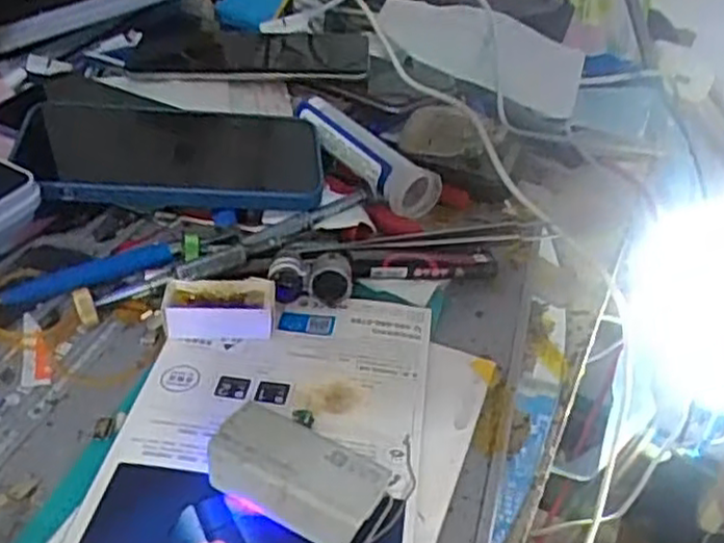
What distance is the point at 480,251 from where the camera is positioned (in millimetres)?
406

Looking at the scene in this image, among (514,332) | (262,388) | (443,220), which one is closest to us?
(262,388)

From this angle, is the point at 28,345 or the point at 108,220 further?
the point at 108,220

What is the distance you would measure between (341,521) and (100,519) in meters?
0.08

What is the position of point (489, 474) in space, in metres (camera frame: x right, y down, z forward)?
(0.049, 0.079, 0.294)

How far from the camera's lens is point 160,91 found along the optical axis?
487 mm

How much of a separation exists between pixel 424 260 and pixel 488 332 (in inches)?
1.93

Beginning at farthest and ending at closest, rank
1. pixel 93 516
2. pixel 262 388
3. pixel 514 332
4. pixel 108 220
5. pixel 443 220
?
pixel 443 220 > pixel 108 220 > pixel 514 332 > pixel 262 388 > pixel 93 516

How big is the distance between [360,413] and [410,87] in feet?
0.87

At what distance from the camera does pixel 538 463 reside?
0.31m

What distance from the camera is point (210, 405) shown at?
30.2cm

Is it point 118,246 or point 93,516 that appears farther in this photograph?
point 118,246

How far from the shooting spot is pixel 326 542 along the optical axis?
0.813ft

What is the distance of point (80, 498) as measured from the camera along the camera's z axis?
267 mm

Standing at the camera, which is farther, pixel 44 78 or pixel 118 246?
pixel 44 78

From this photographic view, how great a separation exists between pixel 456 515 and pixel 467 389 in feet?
0.20

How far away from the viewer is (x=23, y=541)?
256 millimetres

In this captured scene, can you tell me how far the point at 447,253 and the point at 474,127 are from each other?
0.366ft

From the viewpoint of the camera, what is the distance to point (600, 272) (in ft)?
1.41

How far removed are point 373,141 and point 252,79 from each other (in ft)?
0.34

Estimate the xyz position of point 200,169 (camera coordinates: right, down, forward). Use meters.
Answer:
(-0.110, -0.070, 0.516)

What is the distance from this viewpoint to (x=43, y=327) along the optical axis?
35.5cm

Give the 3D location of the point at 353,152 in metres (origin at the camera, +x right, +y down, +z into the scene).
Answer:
(-0.005, -0.071, 0.451)
